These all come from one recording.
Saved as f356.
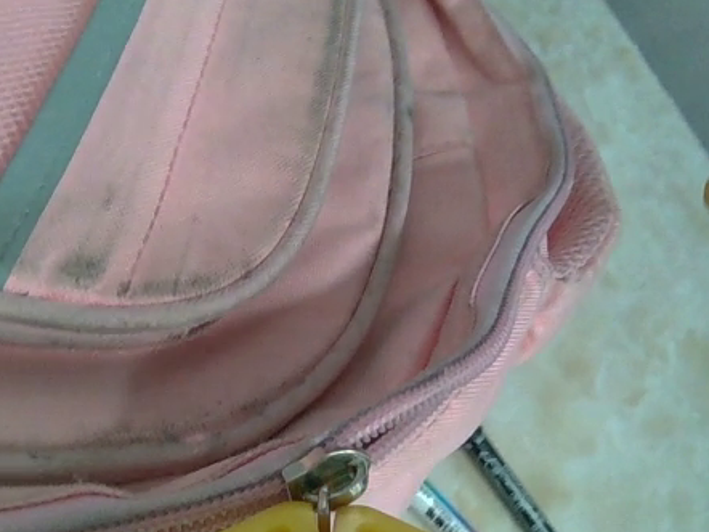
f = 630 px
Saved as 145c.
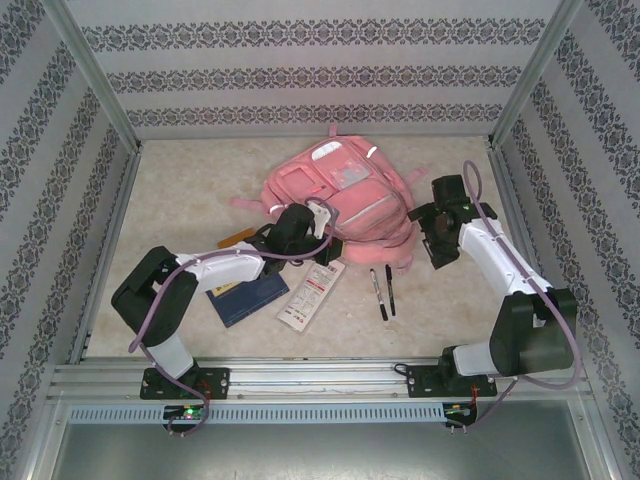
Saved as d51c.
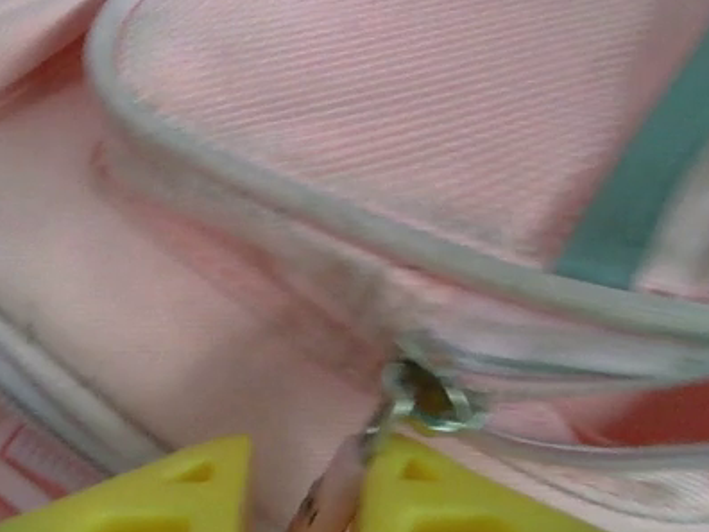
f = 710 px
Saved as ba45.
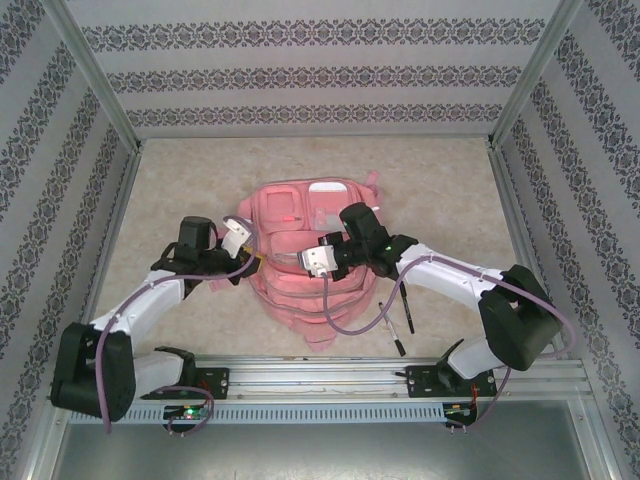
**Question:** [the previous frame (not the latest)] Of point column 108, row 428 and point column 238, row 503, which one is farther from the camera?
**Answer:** Point column 108, row 428.

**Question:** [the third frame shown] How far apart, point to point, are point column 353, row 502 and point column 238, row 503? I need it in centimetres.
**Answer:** 1.3 centimetres.

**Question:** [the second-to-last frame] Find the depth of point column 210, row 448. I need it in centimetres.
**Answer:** 8.7 centimetres.

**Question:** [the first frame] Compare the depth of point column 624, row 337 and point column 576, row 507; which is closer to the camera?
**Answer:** Point column 576, row 507.

